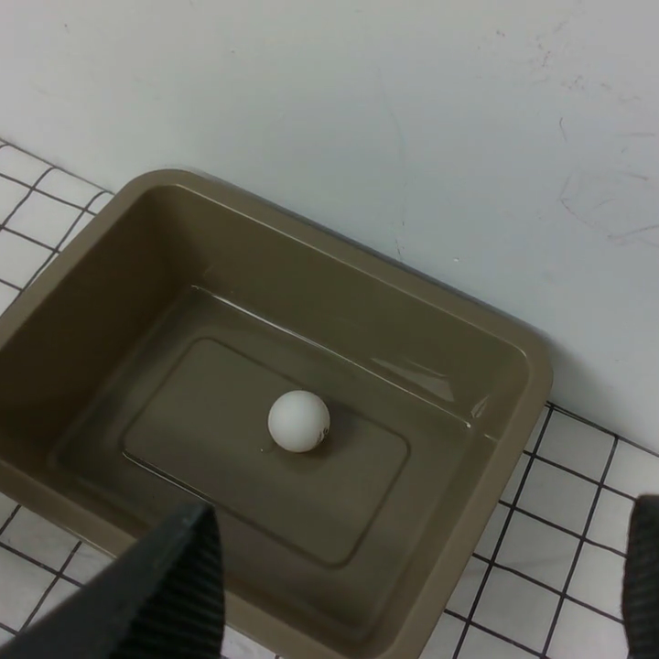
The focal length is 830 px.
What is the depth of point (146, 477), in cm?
55.4
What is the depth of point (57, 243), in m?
0.648
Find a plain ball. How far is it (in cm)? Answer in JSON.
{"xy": [300, 417], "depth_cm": 54.1}
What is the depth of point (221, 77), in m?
0.477
